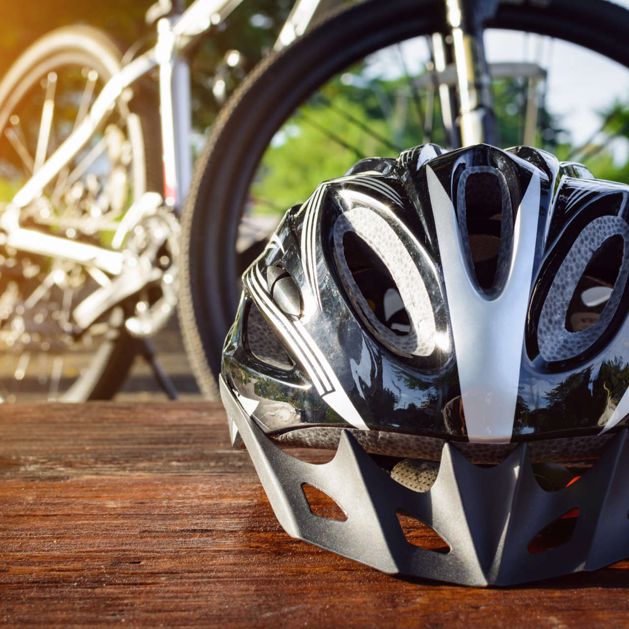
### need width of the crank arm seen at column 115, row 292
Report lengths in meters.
0.03m

